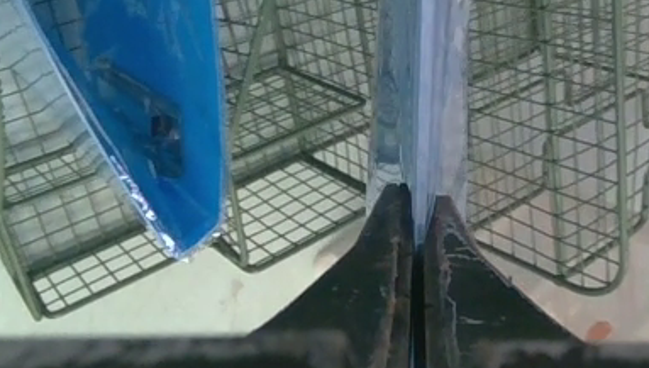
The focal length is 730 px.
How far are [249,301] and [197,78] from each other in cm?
25.7

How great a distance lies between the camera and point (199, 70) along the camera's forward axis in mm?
254

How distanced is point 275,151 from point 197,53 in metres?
0.21

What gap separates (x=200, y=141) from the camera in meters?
0.26

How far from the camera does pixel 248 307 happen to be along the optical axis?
0.49 m

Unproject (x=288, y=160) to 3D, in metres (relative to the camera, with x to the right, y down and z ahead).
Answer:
(-0.021, -0.016, 0.469)

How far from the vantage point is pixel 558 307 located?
1.311 ft

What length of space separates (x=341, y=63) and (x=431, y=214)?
352 mm

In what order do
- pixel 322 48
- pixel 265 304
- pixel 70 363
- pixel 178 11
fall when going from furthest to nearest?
pixel 265 304 → pixel 322 48 → pixel 178 11 → pixel 70 363

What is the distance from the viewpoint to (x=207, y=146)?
0.26m

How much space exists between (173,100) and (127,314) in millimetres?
206

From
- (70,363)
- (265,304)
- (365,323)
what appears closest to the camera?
(70,363)

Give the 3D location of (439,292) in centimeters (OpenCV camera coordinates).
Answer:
(1.5, 1.4, 9.4)

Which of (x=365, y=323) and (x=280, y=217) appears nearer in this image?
(x=365, y=323)

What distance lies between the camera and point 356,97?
0.48 metres

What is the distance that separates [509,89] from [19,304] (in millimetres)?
363

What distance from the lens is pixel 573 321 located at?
389 mm

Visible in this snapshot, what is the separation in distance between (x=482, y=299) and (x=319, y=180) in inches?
15.73

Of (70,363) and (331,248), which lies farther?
(331,248)

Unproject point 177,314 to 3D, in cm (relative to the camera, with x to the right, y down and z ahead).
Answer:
(-8.6, 7.7, 46.2)

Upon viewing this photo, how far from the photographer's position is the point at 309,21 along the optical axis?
1.460 ft

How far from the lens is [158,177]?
0.27 m
